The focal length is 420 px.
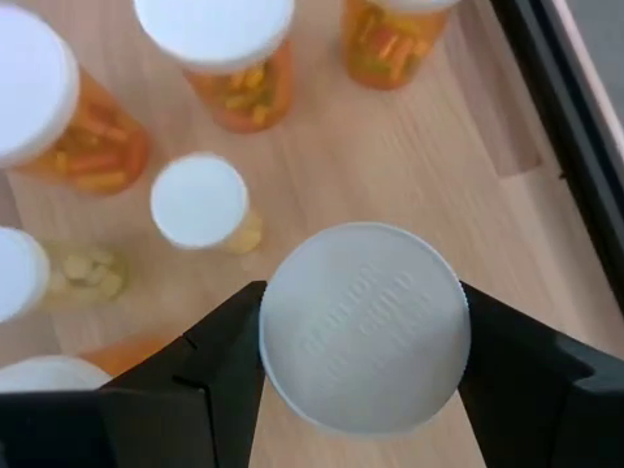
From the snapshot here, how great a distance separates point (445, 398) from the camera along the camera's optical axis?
84 millimetres

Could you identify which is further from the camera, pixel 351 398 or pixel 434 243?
pixel 434 243

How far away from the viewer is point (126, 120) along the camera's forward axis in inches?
6.85

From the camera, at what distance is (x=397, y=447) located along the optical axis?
0.167 m

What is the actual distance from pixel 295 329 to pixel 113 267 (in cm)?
11.4

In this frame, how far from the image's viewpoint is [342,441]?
0.552 ft

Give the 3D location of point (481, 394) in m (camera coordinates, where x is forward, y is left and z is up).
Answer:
(0.083, -0.034, -0.032)

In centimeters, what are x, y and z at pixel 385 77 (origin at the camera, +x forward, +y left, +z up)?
(17.8, -3.2, 6.7)

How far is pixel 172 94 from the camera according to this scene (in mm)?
186

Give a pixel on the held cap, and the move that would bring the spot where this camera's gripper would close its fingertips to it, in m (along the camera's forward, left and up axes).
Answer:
[365, 329], offset (-0.022, 0.004, -0.002)

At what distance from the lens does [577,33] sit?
0.719 ft

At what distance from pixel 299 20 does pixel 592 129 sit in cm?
15.7

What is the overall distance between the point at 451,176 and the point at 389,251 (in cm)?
10.4

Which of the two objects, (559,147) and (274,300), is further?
(559,147)

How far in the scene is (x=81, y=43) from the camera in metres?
0.190

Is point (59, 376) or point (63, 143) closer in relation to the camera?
point (59, 376)

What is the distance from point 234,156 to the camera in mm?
182

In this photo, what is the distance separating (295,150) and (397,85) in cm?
5.3
